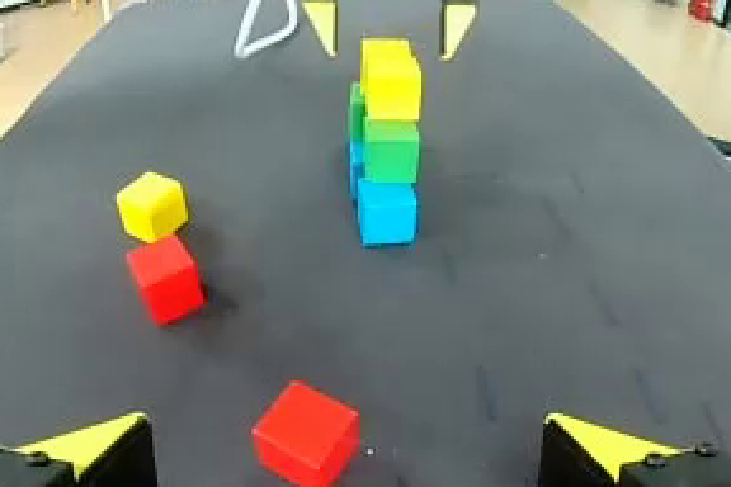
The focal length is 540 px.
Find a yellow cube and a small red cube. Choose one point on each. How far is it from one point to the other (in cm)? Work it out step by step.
Yellow cube: at (156, 201), depth ≈ 29.8 cm
Small red cube: at (161, 267), depth ≈ 25.4 cm
Offset in the image plane ≈ 4.2 cm
Depth offset = 29.8 − 25.4 = 4.4 cm
Total distance = √(offset in the image plane² + depth offset²) = √(4.2² + 4.4²) = 6.1 cm
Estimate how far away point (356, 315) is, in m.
0.274
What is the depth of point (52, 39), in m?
3.050
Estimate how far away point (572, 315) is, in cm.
27.3
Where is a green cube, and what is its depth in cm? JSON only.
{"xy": [392, 140], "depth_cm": 29.4}
